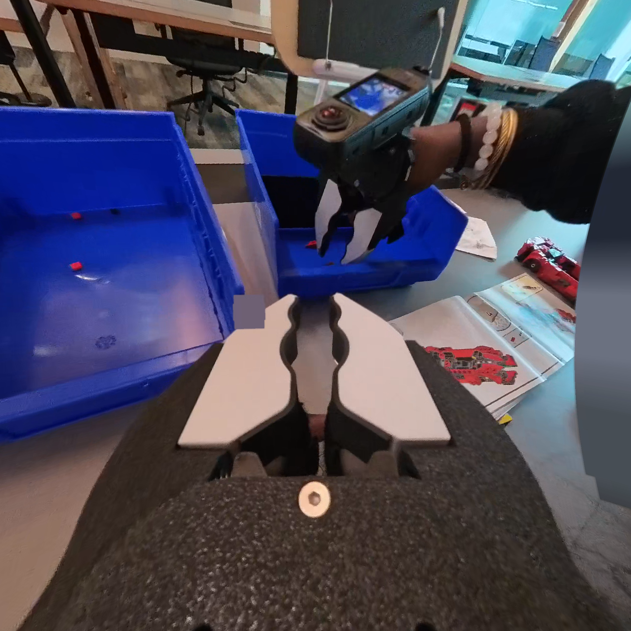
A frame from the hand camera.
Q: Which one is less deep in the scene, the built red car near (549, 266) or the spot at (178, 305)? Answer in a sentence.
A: Depth-wise, of the built red car near (549, 266) and the spot at (178, 305), the nearer is the spot at (178, 305).
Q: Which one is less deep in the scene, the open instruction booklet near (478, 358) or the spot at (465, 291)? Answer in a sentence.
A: Depth-wise, of the open instruction booklet near (478, 358) and the spot at (465, 291), the nearer is the open instruction booklet near (478, 358).
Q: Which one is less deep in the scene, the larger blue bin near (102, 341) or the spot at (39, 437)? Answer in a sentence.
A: Depth-wise, of the larger blue bin near (102, 341) and the spot at (39, 437), the nearer is the spot at (39, 437).
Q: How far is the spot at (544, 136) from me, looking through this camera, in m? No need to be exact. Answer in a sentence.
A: The spot at (544, 136) is at a depth of 0.22 m.
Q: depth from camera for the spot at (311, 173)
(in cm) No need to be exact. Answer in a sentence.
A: The distance from the camera to the spot at (311, 173) is 47 cm.
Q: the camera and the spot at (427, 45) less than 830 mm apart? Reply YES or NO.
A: YES
